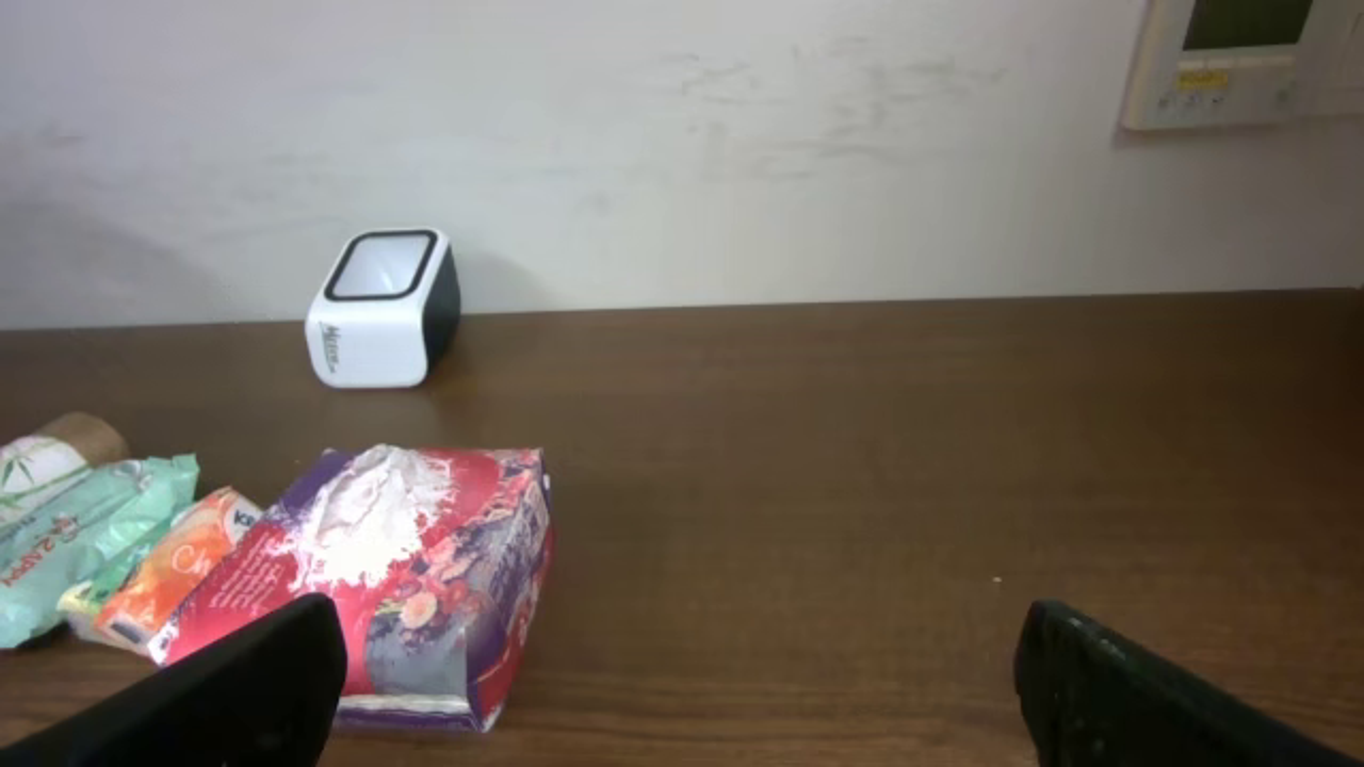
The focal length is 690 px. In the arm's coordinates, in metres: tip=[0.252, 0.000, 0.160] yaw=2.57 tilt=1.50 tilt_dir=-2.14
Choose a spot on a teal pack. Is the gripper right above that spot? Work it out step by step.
Teal pack: pixel (77, 531)
Spot straight below the gripper: below the image
Gap right in the image: about -0.300 m
Gap up in the image: about 0.189 m
Image right, in the arm's axes = (cos(yaw), sin(yaw)) = (cos(2.57), sin(2.57)) = (-0.841, 0.541)
Image up, in the arm's axes = (-sin(yaw), cos(yaw)) = (-0.541, -0.841)
Move = gap right * image right + gap up * image up = -0.300 * (-0.841, 0.541) + 0.189 * (-0.541, -0.841) = (0.150, -0.321) m
Target = tip + move = (0.252, 0.000) + (0.150, -0.321) = (0.402, -0.321) m
Distance to move = sqrt(0.150^2 + (-0.321)^2) = 0.354 m
Lined up (within 0.02 m)? 0.354 >= 0.02, so no
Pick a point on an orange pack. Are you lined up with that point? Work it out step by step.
Orange pack: pixel (220, 518)
Spot straight below the gripper: below the image
Gap right in the image: about -0.217 m
Gap up in the image: about 0.178 m
Image right, in the arm's axes = (cos(yaw), sin(yaw)) = (cos(2.57), sin(2.57)) = (-0.841, 0.541)
Image up, in the arm's axes = (-sin(yaw), cos(yaw)) = (-0.541, -0.841)
Move = gap right * image right + gap up * image up = -0.217 * (-0.841, 0.541) + 0.178 * (-0.541, -0.841) = (0.086, -0.267) m
Target = tip + move = (0.252, 0.000) + (0.086, -0.267) = (0.338, -0.267) m
Distance to move = sqrt(0.086^2 + (-0.267)^2) = 0.281 m
Lined up (within 0.02 m)? 0.281 >= 0.02, so no
